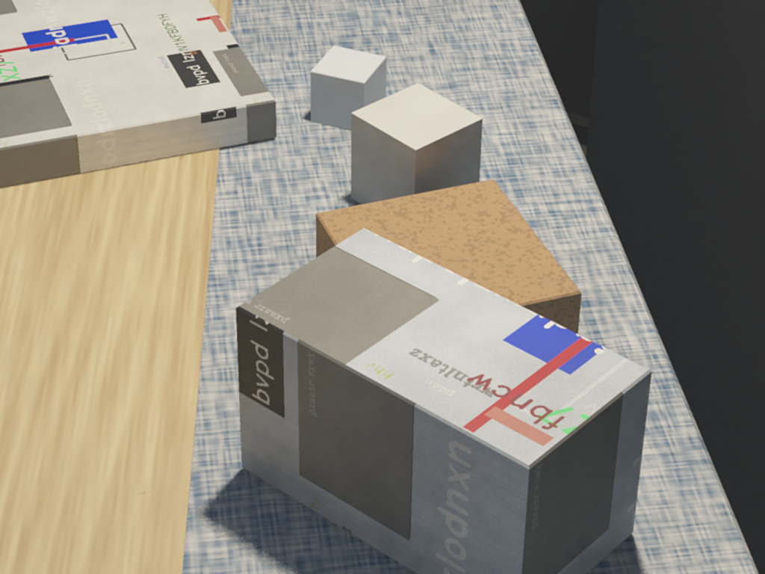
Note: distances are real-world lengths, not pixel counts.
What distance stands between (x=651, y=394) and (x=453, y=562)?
0.455 feet

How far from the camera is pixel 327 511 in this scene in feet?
2.296

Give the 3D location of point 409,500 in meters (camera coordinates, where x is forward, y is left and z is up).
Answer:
(0.664, -0.009, -0.072)

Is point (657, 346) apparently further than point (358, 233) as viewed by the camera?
Yes

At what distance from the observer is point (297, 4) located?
1.025m

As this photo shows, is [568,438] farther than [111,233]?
No

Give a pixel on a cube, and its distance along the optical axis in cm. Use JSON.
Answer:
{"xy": [345, 85], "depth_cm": 90.9}

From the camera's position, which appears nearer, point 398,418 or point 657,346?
point 398,418

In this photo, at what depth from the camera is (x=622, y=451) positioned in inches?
26.15

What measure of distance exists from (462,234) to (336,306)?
132mm

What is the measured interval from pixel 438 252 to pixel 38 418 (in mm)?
171

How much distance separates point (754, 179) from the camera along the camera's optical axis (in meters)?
1.128

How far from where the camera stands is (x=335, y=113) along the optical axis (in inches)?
36.22

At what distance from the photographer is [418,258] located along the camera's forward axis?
27.85 inches

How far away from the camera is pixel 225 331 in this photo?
0.793 metres

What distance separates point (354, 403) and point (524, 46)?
0.375 meters

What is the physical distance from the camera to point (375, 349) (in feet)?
2.176

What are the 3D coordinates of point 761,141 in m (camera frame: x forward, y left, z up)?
(1.112, -0.214, 0.082)

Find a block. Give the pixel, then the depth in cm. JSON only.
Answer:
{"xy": [412, 146], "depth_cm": 82.8}
